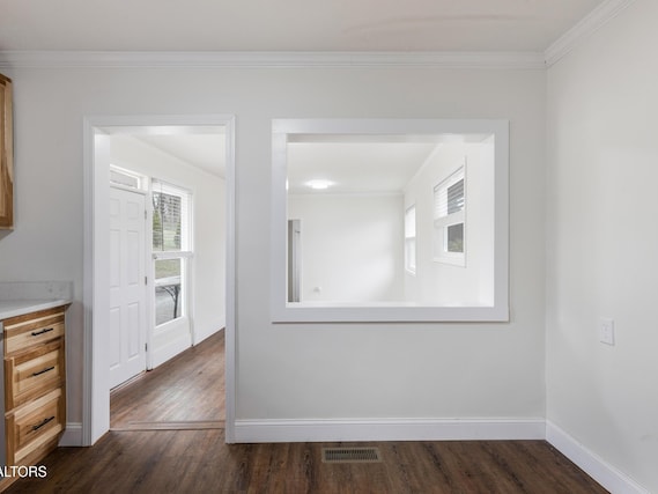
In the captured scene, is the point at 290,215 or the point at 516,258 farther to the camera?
the point at 290,215

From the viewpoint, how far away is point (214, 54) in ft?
7.29

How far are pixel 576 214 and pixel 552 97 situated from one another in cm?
79

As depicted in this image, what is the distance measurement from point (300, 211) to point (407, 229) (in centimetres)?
225

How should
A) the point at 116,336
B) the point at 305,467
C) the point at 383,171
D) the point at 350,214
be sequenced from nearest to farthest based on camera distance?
the point at 305,467, the point at 116,336, the point at 383,171, the point at 350,214

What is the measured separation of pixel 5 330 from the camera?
1.75 metres

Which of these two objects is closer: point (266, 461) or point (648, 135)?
point (648, 135)

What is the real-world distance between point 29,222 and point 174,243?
216 centimetres

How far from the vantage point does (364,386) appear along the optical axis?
2.34 m

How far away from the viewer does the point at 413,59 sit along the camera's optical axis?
2296 millimetres

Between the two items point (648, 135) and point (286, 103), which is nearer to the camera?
point (648, 135)

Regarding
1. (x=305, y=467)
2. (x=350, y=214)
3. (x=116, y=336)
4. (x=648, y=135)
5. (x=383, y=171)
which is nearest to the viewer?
(x=648, y=135)

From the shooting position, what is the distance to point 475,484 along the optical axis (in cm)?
193

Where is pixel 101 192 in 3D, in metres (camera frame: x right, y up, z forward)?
(-1.53, 0.37, 2.32)

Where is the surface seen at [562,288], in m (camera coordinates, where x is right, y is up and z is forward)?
(1.43, -0.26, 2.24)

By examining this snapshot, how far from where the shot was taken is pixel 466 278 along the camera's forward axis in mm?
3191

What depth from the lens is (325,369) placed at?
2331mm

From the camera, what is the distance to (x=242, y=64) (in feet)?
7.41

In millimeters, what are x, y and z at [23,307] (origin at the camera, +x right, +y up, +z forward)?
(-1699, -334, 1895)

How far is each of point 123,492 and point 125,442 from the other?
0.52 metres

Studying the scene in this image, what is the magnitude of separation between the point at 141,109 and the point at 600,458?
3366 millimetres

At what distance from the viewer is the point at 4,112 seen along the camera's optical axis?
2.13m

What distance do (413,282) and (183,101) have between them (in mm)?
4947
